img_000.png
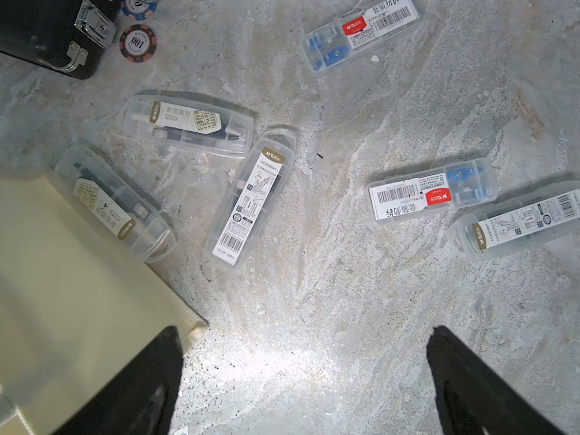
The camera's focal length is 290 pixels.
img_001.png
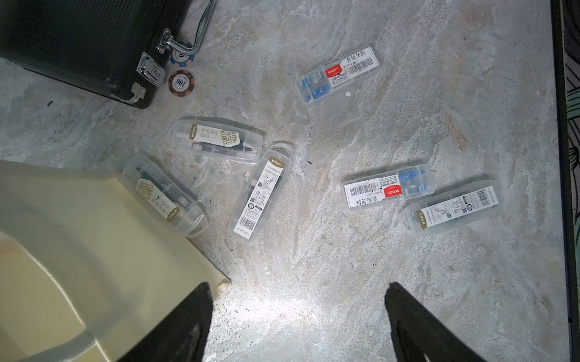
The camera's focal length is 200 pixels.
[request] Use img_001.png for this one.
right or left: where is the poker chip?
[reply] Left
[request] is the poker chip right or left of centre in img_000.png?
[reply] Left
